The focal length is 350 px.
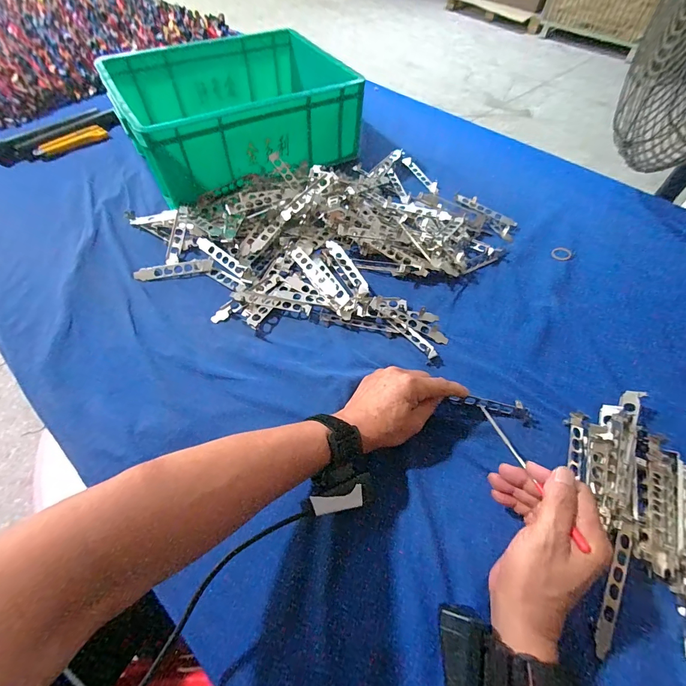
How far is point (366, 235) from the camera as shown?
550mm

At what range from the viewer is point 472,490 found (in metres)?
0.370

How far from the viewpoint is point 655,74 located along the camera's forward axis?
541 millimetres

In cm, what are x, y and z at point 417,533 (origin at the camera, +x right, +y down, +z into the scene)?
(7.5, 19.2, 35.0)

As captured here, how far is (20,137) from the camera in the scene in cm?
73.5

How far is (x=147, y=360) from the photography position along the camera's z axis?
0.454 m

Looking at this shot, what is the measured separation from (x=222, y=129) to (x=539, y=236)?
0.574 metres

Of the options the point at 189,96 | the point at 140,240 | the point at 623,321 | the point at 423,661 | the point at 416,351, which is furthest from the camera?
the point at 189,96

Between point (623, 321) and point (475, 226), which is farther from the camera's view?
point (475, 226)

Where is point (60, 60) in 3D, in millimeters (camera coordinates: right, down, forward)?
(-750, -750, 919)

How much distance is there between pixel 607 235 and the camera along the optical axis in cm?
63.1

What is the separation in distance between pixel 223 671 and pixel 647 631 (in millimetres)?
372

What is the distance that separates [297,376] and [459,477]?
0.727 feet

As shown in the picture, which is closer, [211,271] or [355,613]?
[355,613]

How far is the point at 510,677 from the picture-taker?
0.245 meters

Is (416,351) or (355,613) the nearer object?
(355,613)

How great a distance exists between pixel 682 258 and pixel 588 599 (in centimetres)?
60.4

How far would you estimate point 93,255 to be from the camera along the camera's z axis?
55.9 centimetres

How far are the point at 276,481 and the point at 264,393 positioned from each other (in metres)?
0.167

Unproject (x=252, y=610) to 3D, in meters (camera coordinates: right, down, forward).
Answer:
(-0.082, 0.242, 0.314)

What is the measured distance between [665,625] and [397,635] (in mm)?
242

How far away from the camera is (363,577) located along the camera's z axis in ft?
1.106

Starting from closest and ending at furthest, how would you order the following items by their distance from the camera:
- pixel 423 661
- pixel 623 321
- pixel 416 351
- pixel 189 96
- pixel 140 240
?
pixel 423 661 → pixel 416 351 → pixel 623 321 → pixel 140 240 → pixel 189 96
